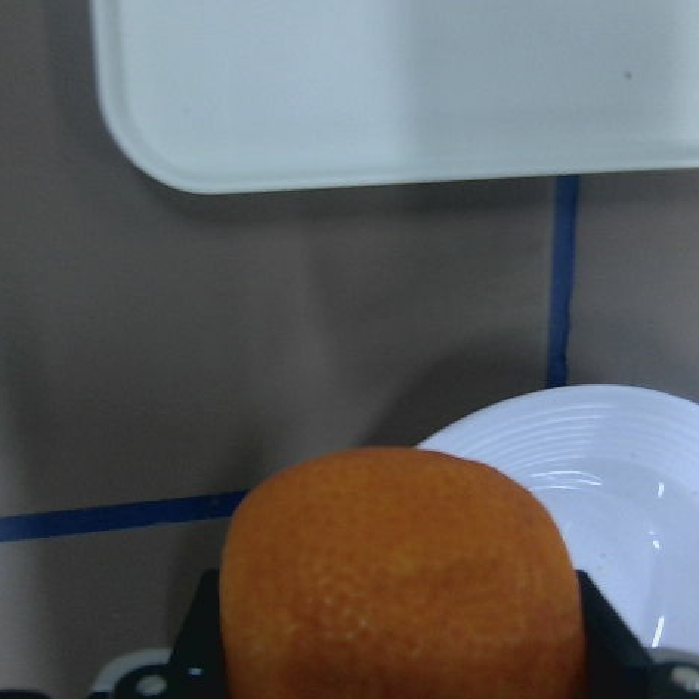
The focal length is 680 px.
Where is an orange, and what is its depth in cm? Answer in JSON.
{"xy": [395, 577], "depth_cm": 11.9}
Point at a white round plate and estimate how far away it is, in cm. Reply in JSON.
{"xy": [667, 503], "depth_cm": 28.1}
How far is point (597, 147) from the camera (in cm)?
26.6
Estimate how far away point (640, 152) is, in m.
0.270
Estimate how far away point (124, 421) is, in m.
0.252
